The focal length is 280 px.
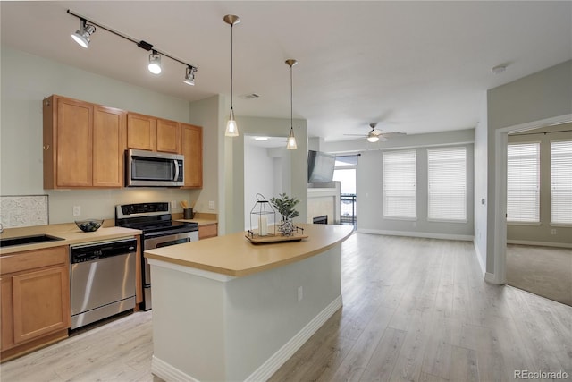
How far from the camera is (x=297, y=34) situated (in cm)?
249

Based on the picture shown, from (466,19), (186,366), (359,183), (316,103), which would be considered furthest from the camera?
(359,183)

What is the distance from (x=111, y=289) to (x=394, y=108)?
16.3 feet

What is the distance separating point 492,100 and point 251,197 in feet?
21.5

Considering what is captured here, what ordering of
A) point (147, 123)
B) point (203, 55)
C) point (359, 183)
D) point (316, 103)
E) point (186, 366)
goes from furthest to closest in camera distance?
point (359, 183) → point (316, 103) → point (147, 123) → point (203, 55) → point (186, 366)

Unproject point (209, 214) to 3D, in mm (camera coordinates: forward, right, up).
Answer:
(4094, -1133, -345)

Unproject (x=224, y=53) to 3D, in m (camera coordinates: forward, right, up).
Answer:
(2.84, -0.63, 1.42)

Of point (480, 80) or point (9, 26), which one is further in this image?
point (480, 80)

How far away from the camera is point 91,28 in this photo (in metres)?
2.21

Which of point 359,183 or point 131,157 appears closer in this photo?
point 131,157

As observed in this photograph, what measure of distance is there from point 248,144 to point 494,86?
242 inches

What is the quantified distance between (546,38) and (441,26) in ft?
3.79

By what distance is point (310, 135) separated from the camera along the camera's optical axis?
7.25m

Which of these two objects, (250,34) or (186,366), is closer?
(186,366)

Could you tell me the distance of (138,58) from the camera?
115 inches

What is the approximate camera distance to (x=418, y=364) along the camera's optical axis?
2.21 m

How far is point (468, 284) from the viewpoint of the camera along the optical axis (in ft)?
13.2

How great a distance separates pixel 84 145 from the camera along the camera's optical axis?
2.97 meters

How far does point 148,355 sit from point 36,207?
6.35ft

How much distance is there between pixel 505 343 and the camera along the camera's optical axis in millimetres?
2504

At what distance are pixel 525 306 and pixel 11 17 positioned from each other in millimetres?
5859

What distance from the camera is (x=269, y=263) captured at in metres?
1.71

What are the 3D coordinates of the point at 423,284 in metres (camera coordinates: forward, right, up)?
(4.00, 1.99, -1.36)
